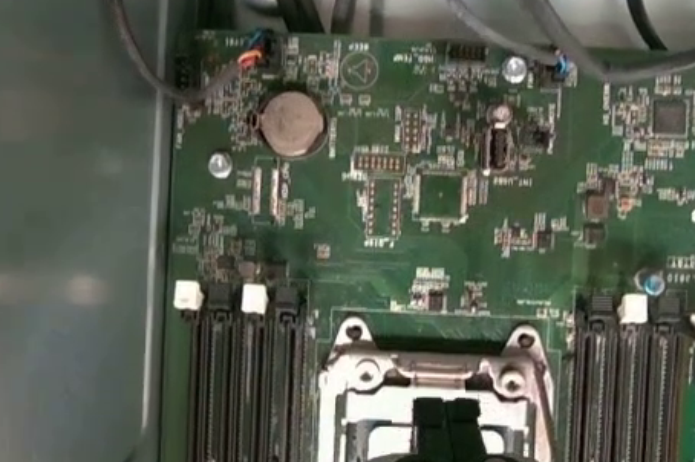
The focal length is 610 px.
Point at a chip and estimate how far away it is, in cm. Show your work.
Location: (669, 112)
Edges: (669, 98), (669, 136)
Size in the image = 136 - 98 = 38 px
Real size: about 1.3 cm
Distance from the camera = focal length * real size / size in the image = 610 * 1.3 / 38 = 20.9 cm
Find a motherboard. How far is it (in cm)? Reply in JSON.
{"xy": [652, 270], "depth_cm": 19.8}
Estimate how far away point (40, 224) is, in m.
0.136
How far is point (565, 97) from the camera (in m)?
0.199
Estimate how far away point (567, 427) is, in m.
0.197
